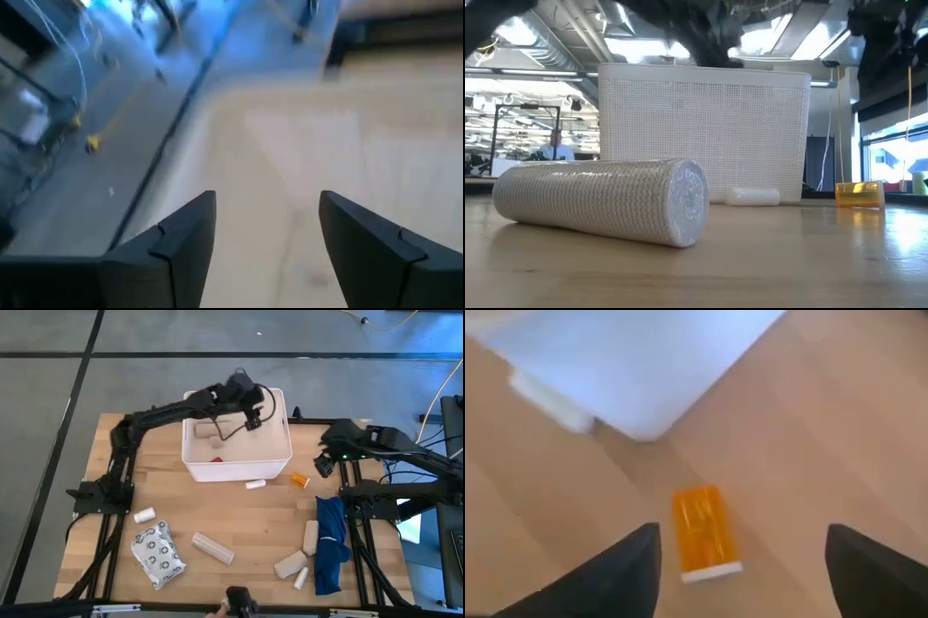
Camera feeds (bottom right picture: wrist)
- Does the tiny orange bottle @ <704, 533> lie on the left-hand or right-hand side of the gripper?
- Left.
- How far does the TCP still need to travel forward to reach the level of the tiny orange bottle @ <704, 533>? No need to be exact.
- Around 16 centimetres.
